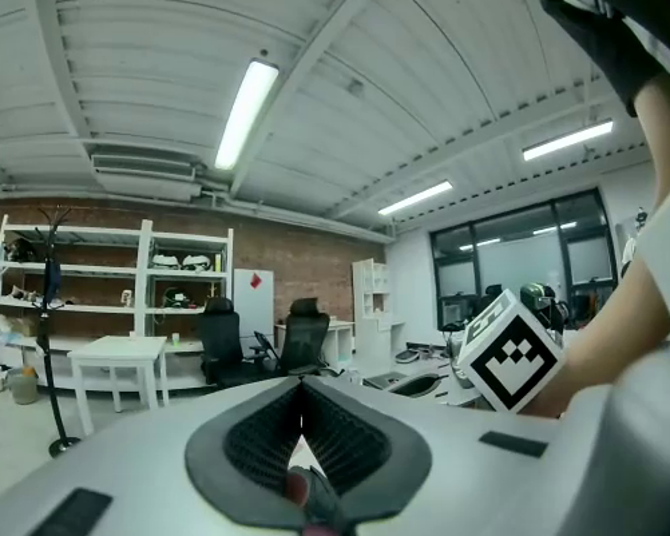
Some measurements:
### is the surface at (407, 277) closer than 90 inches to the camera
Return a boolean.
False

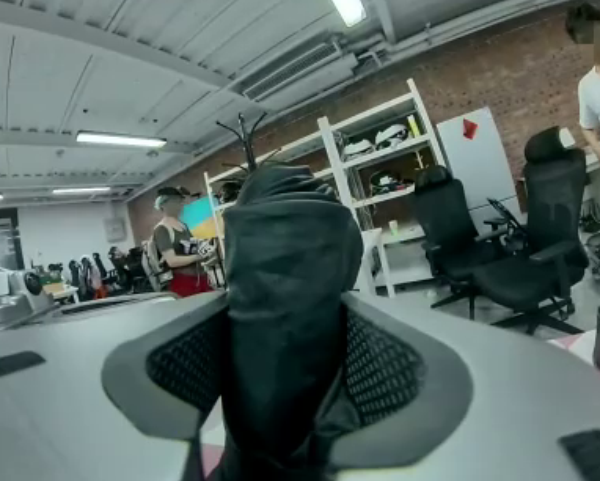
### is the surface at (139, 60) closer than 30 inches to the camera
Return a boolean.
False

